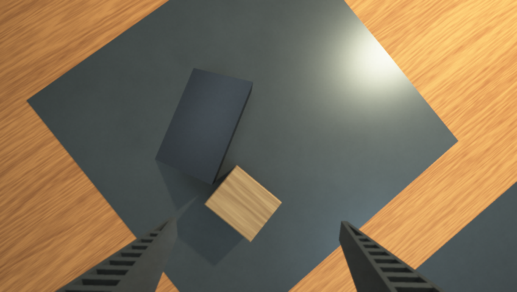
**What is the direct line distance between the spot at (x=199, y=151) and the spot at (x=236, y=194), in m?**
0.07 metres.

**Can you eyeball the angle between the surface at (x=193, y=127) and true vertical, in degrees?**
64 deg.

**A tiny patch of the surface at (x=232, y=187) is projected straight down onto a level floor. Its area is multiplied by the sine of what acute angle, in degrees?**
90 deg.

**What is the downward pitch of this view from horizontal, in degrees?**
84 deg.

